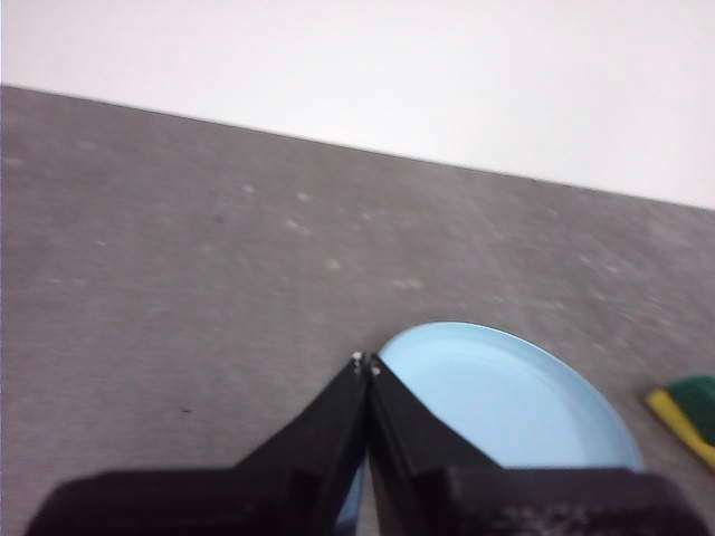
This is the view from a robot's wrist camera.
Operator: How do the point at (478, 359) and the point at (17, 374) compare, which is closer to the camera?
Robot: The point at (17, 374) is the nearer one.
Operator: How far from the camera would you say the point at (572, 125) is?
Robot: 0.831 m.
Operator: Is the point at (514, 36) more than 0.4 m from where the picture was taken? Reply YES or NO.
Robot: YES
